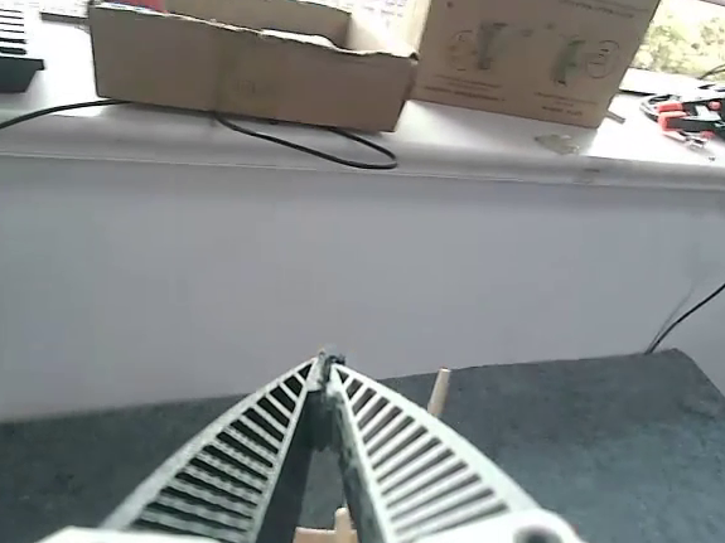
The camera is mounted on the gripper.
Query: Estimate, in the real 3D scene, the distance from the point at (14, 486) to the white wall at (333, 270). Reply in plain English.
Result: About 29.1cm, straight-line.
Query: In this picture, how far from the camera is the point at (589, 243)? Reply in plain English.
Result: The point at (589, 243) sits about 55.2cm away.
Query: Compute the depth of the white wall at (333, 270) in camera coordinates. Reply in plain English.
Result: Its depth is about 47.0cm.
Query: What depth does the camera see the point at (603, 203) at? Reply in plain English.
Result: 52.2cm, roughly.
